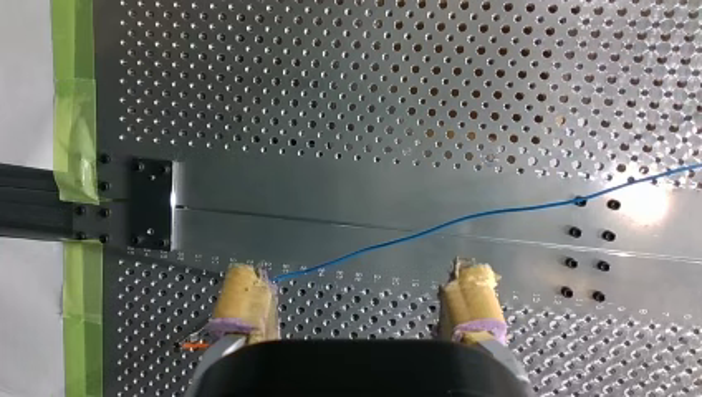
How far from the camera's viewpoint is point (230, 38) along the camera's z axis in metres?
0.51

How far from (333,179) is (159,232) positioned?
0.20m

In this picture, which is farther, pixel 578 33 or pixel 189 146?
pixel 189 146

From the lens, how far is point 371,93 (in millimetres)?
496

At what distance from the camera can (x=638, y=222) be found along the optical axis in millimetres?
473

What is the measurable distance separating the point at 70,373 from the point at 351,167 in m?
0.42

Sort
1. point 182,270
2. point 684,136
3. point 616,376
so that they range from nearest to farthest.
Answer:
point 684,136 < point 616,376 < point 182,270

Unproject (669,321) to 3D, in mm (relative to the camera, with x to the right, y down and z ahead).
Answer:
(304, 105, 480)

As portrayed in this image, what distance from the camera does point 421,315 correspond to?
0.52 meters

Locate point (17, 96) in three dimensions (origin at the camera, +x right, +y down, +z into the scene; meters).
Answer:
(-0.375, -0.129, 0.557)

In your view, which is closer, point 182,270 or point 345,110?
point 345,110

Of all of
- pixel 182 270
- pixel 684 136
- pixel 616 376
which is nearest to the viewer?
pixel 684 136

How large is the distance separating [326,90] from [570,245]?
0.932 feet

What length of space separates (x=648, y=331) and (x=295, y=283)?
354 mm

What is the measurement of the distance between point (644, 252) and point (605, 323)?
7.8cm

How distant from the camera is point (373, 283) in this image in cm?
52.2

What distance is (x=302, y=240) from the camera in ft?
1.73

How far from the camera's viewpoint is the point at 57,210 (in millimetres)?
576

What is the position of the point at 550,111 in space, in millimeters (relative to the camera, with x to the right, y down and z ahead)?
(187, -95, 473)

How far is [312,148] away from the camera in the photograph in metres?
0.51

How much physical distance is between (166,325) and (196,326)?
36 mm

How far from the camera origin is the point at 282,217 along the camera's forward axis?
530mm
